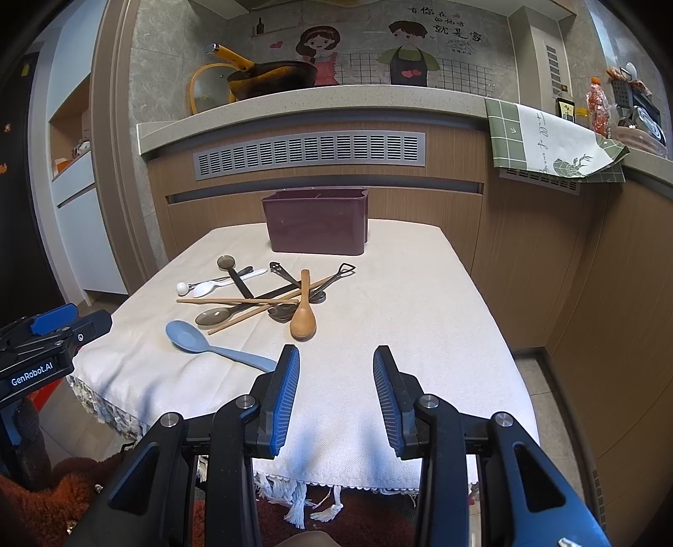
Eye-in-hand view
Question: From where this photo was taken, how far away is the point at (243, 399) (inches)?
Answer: Approximately 3.1 inches

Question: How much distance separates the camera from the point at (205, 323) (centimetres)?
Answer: Approximately 29.7 centimetres

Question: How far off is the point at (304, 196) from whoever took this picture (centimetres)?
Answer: Approximately 48.4 centimetres

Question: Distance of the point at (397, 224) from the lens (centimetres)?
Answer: Approximately 57.8 centimetres

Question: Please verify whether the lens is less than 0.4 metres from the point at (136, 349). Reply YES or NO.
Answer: YES

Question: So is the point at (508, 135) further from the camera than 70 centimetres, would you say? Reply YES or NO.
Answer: NO

